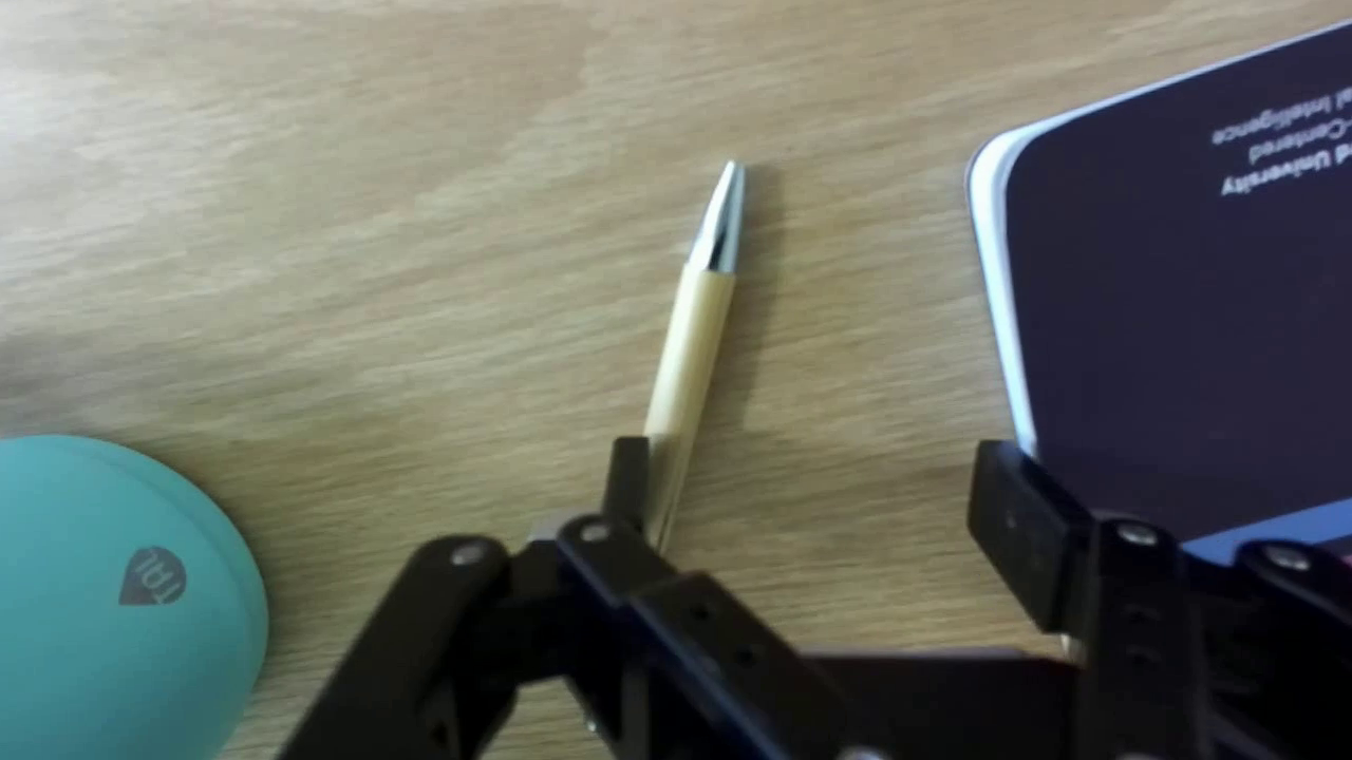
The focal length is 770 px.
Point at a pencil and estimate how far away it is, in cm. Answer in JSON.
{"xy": [687, 354], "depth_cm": 15.9}
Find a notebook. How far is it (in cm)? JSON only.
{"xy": [1183, 318], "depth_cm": 15.5}
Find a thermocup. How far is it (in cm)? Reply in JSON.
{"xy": [95, 664], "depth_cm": 13.5}
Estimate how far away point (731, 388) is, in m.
0.169
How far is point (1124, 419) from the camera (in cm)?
16.2
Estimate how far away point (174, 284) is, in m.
0.164
